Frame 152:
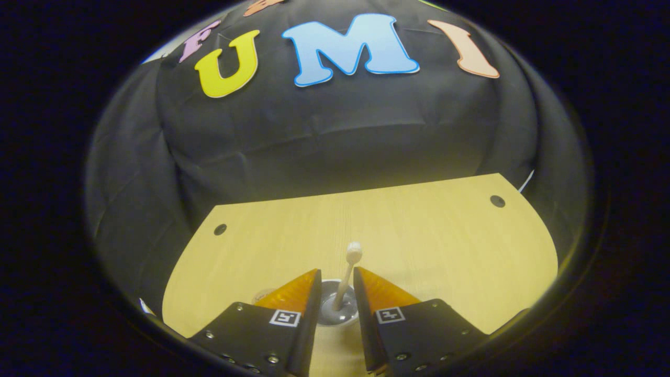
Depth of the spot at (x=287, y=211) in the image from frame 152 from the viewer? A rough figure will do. 0.48 m
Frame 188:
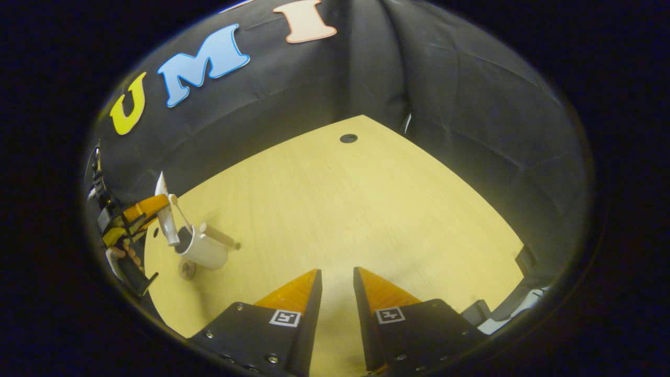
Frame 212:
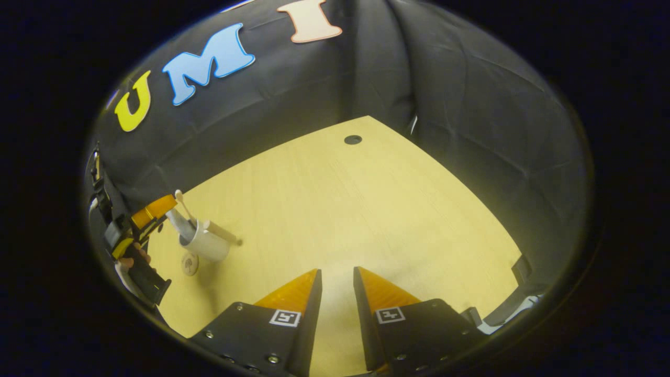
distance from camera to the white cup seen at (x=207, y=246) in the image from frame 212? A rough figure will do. 0.25 m
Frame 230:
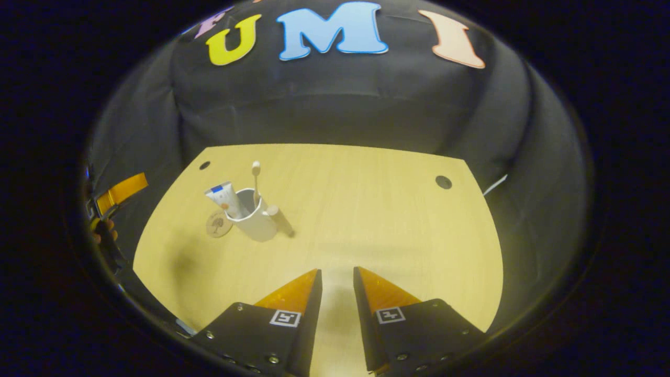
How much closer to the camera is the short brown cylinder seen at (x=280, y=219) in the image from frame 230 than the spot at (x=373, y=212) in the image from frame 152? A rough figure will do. 0.14 m
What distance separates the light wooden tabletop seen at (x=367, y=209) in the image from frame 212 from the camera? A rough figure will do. 0.33 m
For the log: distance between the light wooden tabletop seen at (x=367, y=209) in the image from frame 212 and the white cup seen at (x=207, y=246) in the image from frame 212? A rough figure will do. 0.34 m
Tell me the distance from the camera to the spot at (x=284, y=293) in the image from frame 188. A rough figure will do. 0.09 m
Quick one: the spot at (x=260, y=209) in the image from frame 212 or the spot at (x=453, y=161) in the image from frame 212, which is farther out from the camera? the spot at (x=453, y=161) in the image from frame 212
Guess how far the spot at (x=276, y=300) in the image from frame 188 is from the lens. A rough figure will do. 0.08 m
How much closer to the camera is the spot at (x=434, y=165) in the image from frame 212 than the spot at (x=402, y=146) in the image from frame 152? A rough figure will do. 0.07 m
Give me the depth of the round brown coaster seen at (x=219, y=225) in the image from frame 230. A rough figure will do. 0.35 m
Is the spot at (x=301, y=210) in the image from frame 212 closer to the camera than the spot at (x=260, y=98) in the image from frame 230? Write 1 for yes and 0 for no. 1
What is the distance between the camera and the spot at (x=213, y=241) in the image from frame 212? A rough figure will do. 0.27 m
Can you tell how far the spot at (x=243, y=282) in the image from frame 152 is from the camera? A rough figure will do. 0.28 m
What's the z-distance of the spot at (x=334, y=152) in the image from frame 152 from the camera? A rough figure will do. 0.49 m
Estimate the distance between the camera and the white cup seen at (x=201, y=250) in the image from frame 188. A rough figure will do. 0.22 m
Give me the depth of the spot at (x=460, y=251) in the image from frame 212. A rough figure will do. 0.22 m
